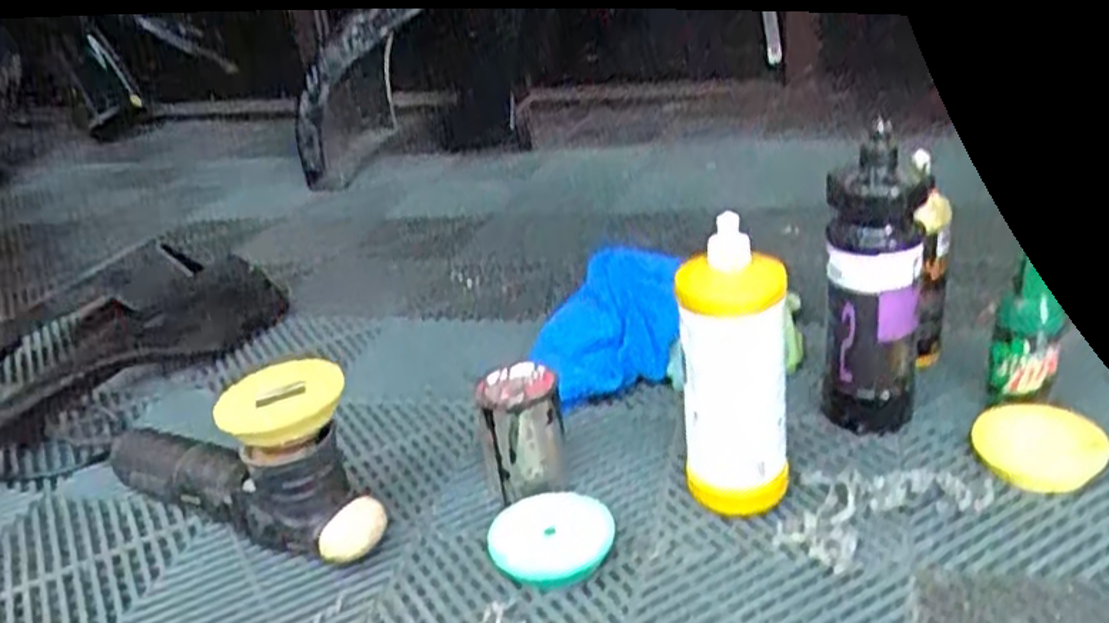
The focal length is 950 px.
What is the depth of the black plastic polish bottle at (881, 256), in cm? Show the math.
Endpoints: (879, 118), (873, 432)
True size ≈ 27.3 cm
Apparent size = √((879 − 873)² + (432 − 118)²) = 314 px
Depth = focal length × true size / apparent size = 950 × 27.3 / 314 = 82.6 cm
